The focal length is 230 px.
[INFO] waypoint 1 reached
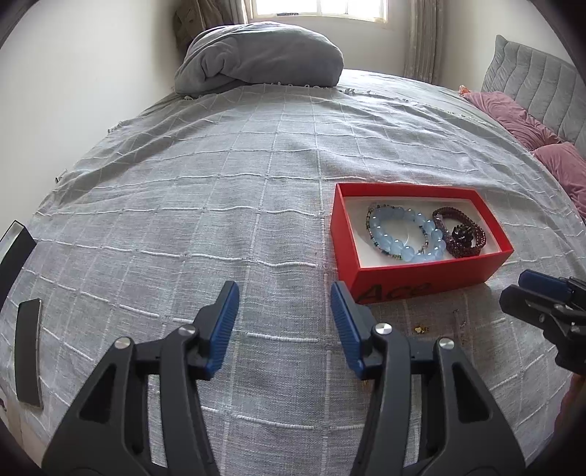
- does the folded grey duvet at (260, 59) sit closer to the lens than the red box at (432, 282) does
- No
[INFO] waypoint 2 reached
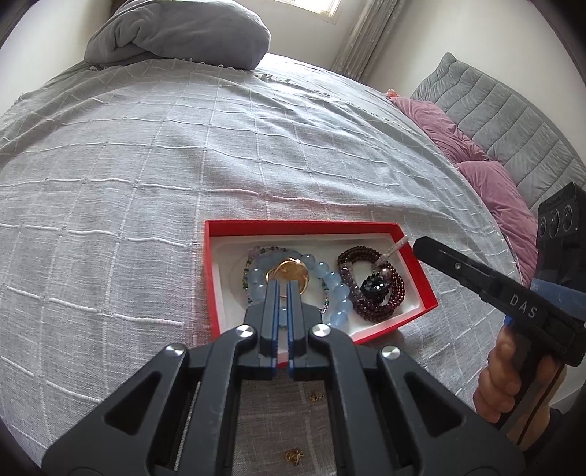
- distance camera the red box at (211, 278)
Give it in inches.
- That's 5 inches.
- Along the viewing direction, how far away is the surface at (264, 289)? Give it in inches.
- It's about 5 inches away.
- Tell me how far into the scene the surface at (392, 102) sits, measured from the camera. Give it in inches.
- The camera is 44 inches from the surface at (392, 102).
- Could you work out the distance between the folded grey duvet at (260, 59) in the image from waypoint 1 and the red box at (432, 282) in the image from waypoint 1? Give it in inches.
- About 29 inches.
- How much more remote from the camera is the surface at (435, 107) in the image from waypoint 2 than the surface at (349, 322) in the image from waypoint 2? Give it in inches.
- About 36 inches.
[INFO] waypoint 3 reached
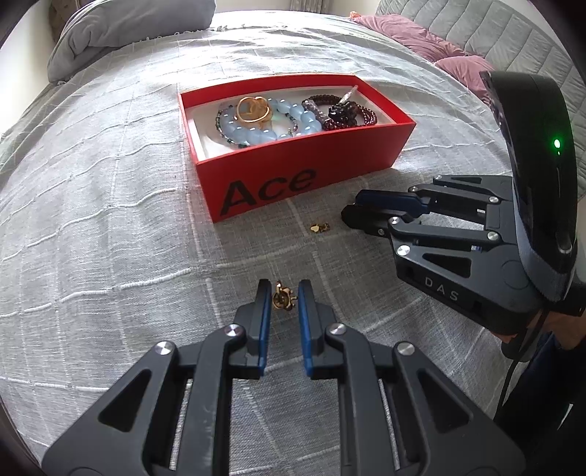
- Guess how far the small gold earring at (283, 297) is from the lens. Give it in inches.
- Looks like 5 inches.
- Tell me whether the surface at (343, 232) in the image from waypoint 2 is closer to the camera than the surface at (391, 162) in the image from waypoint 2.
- Yes
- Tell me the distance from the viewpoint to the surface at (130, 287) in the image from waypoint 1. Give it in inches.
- The depth is 8 inches.
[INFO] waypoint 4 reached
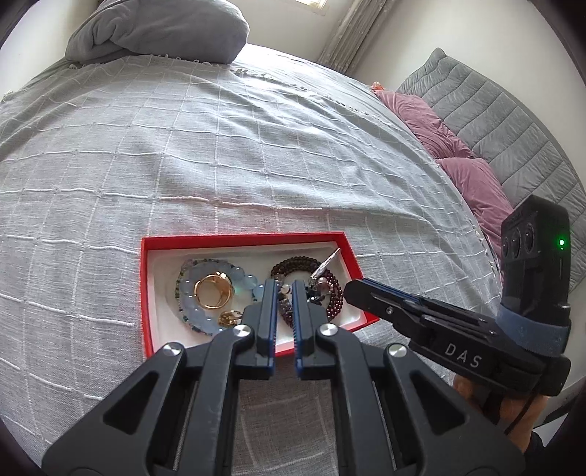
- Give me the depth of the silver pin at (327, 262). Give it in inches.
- Somewhere near 8 inches.
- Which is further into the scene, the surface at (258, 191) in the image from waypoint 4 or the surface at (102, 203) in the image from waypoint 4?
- The surface at (258, 191) in the image from waypoint 4 is deeper.
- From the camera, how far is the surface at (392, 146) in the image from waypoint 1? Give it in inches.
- 14 inches, roughly.
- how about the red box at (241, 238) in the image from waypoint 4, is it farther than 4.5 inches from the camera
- Yes
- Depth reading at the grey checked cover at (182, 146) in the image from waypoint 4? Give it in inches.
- The camera is 11 inches from the grey checked cover at (182, 146) in the image from waypoint 4.
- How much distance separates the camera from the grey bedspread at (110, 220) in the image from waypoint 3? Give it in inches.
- 6 inches or so.
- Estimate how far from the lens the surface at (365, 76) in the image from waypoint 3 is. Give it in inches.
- Roughly 12 inches.
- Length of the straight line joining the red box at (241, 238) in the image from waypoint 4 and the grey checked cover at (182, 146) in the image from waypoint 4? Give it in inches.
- Approximately 8 inches.
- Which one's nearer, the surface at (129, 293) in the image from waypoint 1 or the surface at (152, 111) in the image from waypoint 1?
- That would be the surface at (129, 293) in the image from waypoint 1.
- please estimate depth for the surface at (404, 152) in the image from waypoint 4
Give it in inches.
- It's roughly 25 inches from the lens.
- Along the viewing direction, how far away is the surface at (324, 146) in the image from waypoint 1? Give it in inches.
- Approximately 14 inches.
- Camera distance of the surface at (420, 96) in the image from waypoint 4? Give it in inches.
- That's 44 inches.
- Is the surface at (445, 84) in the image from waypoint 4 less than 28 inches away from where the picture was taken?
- No
